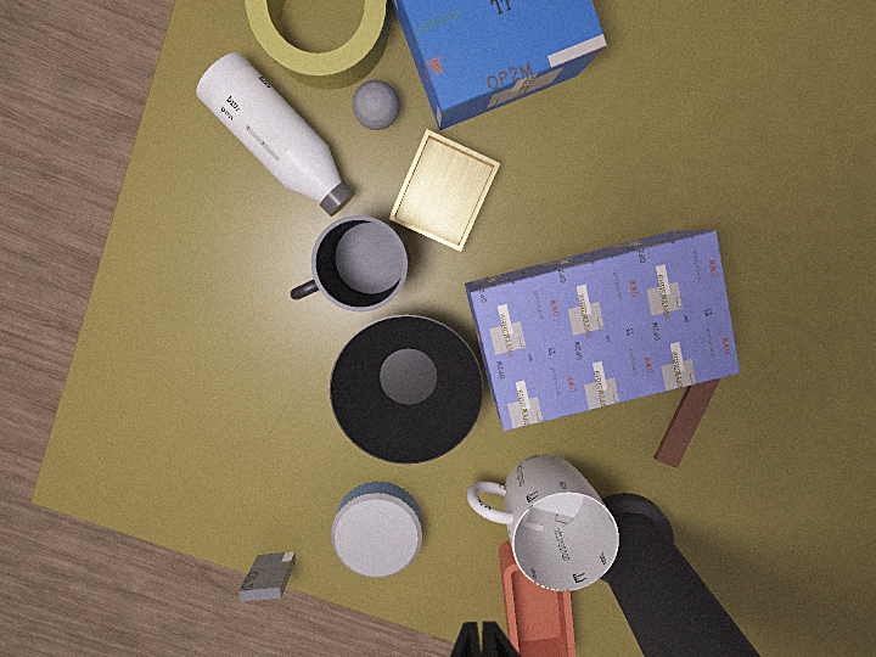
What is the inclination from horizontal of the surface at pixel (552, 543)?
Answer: 85°
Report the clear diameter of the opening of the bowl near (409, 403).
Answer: 12.9 centimetres
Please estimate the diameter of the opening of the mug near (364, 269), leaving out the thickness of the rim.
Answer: 6.6 centimetres
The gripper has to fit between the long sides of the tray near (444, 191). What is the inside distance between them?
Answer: 6.2 centimetres
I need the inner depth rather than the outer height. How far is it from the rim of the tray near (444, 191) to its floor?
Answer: 1.7 centimetres
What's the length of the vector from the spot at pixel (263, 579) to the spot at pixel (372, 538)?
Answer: 10.6 centimetres
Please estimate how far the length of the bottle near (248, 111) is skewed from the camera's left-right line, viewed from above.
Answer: 46°
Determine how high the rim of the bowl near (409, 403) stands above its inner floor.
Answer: 4.9 centimetres
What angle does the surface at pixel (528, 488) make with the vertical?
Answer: 1°
